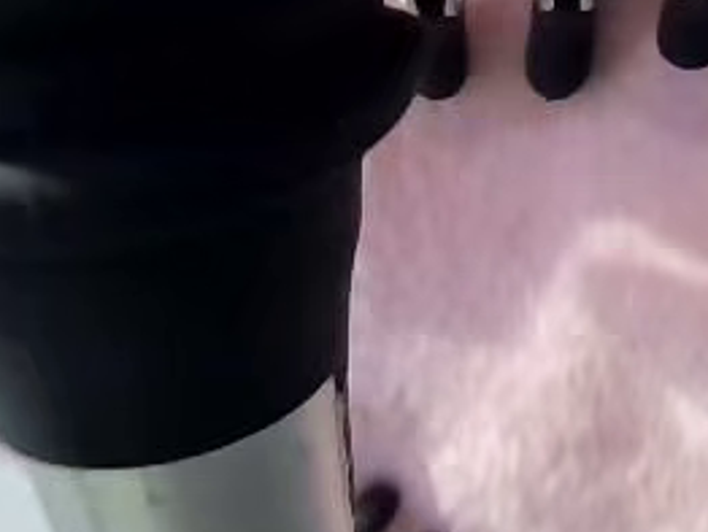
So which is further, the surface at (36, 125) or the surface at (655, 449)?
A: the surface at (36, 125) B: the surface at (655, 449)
B

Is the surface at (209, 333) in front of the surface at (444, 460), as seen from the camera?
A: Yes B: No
A

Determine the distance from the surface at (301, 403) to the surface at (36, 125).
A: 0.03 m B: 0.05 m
A

